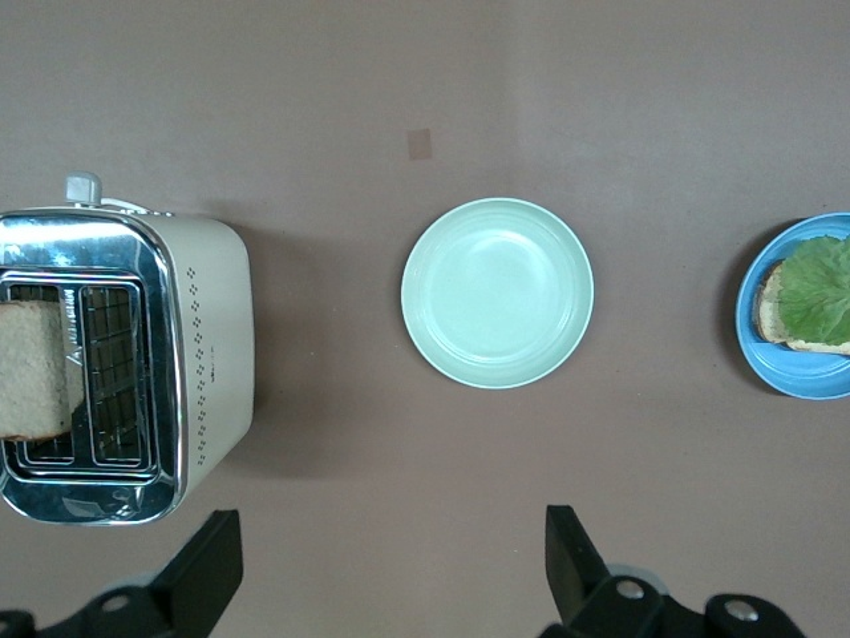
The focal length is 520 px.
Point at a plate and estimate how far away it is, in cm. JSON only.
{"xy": [497, 282], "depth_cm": 54.4}
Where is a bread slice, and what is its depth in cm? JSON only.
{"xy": [33, 382], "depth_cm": 37.1}
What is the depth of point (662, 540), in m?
0.604
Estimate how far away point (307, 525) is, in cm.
60.1
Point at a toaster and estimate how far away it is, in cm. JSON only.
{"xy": [149, 286], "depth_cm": 37.1}
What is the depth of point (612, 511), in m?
0.598
